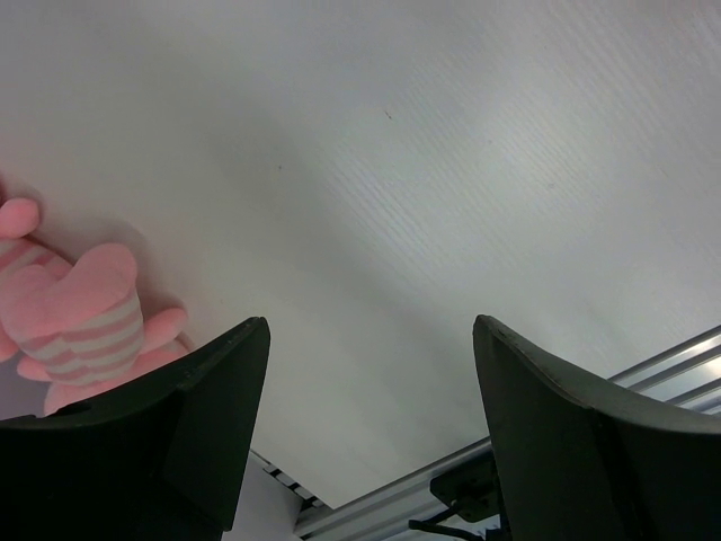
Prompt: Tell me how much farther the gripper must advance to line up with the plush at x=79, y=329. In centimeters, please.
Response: 8.1 cm.

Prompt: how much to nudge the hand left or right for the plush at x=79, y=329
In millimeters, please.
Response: Left by 201 mm.

